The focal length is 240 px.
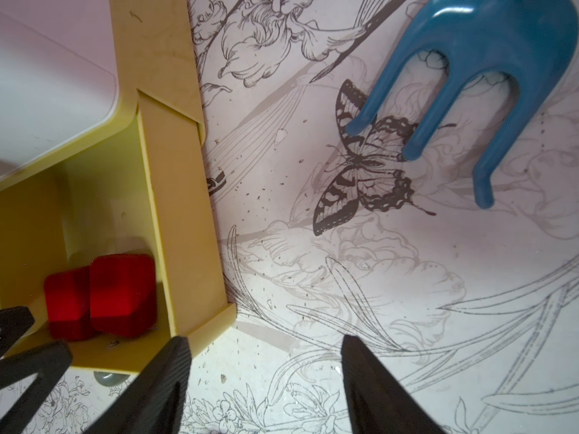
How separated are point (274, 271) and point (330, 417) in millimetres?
92

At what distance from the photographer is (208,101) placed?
18.7 centimetres

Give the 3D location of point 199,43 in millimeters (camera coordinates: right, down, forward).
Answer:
(-74, -132, 189)

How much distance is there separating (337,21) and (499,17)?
0.081 metres

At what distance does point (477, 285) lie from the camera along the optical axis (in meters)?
0.138

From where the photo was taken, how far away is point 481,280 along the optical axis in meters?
0.138

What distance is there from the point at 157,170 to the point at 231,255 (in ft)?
0.256

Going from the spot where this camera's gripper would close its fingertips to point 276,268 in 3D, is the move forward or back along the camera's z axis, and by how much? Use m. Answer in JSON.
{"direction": "forward", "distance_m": 0.076}

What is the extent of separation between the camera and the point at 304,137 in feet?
0.540

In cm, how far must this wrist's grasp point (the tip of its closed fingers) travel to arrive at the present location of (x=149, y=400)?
4.3

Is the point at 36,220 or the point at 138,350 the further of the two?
the point at 36,220

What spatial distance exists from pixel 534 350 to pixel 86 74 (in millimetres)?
241

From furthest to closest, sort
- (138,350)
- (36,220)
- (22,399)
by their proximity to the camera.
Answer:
(36,220) → (138,350) → (22,399)

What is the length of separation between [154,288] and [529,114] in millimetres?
260

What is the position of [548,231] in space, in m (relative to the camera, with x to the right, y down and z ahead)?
(0.121, 0.006, 0.130)

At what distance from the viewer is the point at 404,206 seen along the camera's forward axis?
147 mm

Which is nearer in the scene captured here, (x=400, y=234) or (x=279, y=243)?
(x=400, y=234)

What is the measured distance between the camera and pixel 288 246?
0.168 metres

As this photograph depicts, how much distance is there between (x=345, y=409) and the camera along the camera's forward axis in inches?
6.22

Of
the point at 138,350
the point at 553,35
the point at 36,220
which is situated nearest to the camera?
the point at 553,35

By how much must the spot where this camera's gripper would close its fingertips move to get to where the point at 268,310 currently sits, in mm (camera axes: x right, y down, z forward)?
(-6, 13, 78)

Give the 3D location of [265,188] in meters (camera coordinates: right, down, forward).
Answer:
(-0.018, -0.019, 0.173)

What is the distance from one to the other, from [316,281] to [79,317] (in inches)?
8.10

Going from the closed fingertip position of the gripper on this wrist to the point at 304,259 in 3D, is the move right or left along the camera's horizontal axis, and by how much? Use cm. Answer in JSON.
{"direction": "right", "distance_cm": 1.8}

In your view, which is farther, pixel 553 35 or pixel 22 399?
pixel 553 35

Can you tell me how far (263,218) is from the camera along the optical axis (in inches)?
6.85

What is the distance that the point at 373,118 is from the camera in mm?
151
